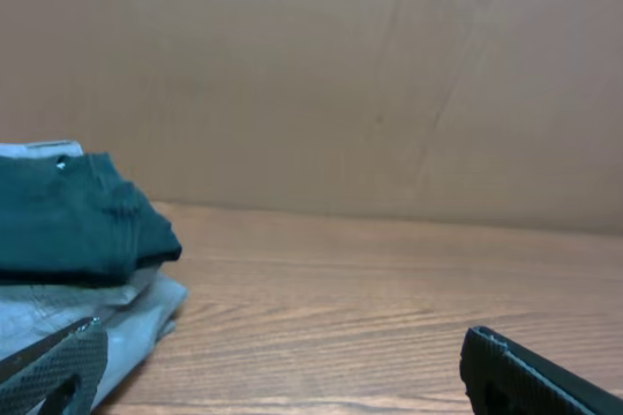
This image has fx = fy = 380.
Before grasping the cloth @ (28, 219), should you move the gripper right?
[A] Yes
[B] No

[B] No

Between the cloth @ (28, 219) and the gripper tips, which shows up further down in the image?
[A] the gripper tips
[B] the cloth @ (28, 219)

[A] the gripper tips

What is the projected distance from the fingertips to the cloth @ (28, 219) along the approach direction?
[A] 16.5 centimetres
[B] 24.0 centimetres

[A] 16.5 centimetres

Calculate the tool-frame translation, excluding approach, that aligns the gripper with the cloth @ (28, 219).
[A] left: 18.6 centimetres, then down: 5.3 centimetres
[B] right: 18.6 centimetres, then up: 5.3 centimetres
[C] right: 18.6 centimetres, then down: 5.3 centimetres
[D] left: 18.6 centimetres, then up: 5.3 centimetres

[A] left: 18.6 centimetres, then down: 5.3 centimetres

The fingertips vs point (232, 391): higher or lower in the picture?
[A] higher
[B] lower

[A] higher

